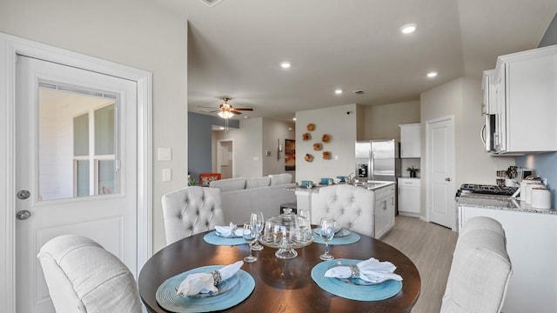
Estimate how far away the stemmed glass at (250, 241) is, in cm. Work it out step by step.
Endpoints: (249, 223), (250, 263)
True size ≈ 20.0 cm
Size in pixels = sqrt((250 - 249)^2 + (263 - 223)^2) = 40 px
Focal length ≈ 270 px
Depth = focal length * true size / size in pixels = 270 * 20.0 / 40 = 135.0 cm
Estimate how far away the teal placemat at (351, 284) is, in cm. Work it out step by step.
Endpoints: (312, 279), (403, 282)
True size ≈ 33.3 cm
Size in pixels = sqrt((403 - 312)^2 + (282 - 279)^2) = 91 px
Depth = focal length * true size / size in pixels = 270 * 33.3 / 91 = 98.8 cm
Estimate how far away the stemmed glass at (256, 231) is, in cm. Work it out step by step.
Endpoints: (257, 211), (257, 251)
True size ≈ 20.3 cm
Size in pixels = 251 - 211 = 40 px
Depth = focal length * true size / size in pixels = 270 * 20.3 / 40 = 137.0 cm
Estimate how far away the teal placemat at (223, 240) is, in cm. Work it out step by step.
Endpoints: (205, 233), (246, 243)
True size ≈ 25.1 cm
Size in pixels = sqrt((246 - 205)^2 + (243 - 233)^2) = 42 px
Depth = focal length * true size / size in pixels = 270 * 25.1 / 42 = 161.4 cm
